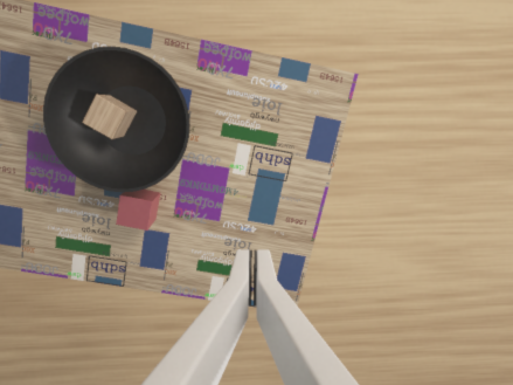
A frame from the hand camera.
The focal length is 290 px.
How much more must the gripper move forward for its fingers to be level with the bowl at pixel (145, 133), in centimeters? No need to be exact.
14 centimeters or so.
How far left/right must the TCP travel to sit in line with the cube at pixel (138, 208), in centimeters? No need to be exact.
11 centimeters left or so.
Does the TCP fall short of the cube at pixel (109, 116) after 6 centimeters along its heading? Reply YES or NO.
YES.
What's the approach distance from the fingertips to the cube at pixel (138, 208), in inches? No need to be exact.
Estimated 4 inches.
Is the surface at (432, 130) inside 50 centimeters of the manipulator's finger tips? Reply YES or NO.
YES.
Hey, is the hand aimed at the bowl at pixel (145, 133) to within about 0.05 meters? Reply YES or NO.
NO.
